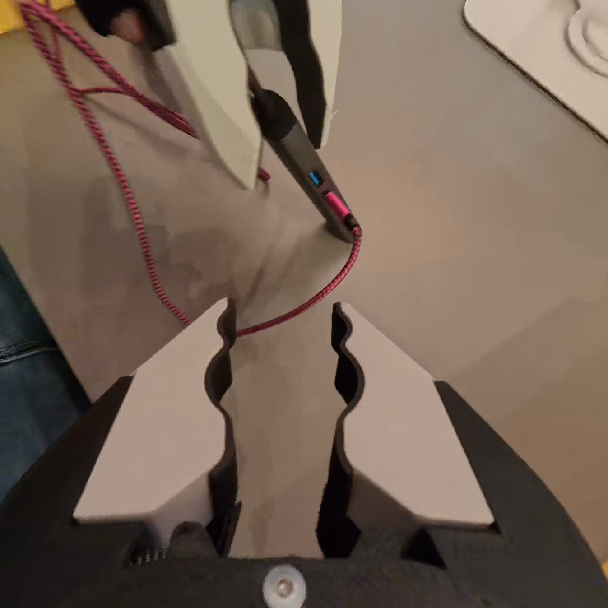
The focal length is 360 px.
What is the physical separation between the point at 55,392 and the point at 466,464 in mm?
273

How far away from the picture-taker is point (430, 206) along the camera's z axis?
0.274 m

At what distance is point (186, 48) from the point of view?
0.120 meters

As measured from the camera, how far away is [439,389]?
9.1cm

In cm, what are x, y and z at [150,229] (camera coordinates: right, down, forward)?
(-10.5, -4.9, 24.6)

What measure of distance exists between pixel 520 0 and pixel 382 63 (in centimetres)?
14.7

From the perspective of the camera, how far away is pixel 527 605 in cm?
4.9

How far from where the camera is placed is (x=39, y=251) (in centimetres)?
23.2

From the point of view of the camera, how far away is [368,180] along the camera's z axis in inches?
10.92

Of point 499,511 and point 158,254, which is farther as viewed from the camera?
point 158,254

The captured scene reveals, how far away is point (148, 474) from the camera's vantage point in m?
0.065

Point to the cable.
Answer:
[136,225]

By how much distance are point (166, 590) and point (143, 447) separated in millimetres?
31

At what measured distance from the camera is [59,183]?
25.2 centimetres

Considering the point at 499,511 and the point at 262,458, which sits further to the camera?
the point at 262,458

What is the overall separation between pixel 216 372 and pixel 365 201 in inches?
8.11

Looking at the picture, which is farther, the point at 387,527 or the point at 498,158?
the point at 498,158

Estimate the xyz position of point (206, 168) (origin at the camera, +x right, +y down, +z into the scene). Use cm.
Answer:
(-7.1, -9.6, 26.8)

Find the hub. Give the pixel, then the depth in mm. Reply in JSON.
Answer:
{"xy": [299, 150], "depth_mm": 167}

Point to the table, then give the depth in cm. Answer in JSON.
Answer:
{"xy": [459, 281], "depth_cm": 25.3}
